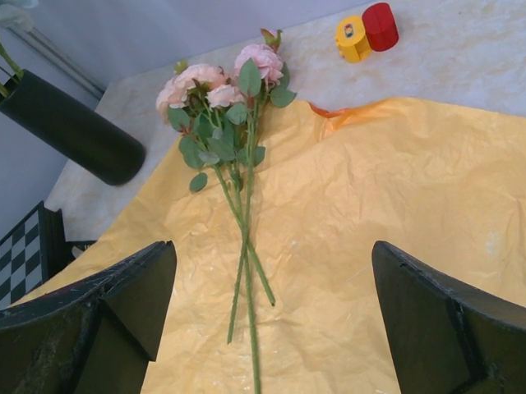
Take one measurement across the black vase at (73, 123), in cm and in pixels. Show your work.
Real span ≈ 8.1 cm
Edge pixels: (57, 149), (85, 106)
Span in the image = sqrt((85 - 57)^2 + (149 - 106)^2) = 51 px
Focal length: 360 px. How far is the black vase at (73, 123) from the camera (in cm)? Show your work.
Depth = focal length * real span / span in the image = 360 * 8.1 / 51 = 57.2 cm
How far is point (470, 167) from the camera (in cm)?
34.9
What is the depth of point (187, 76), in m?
0.522
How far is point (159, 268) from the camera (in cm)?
12.8
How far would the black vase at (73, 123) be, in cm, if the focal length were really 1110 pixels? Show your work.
Depth = focal length * real span / span in the image = 1110 * 8.1 / 51 = 176.3 cm
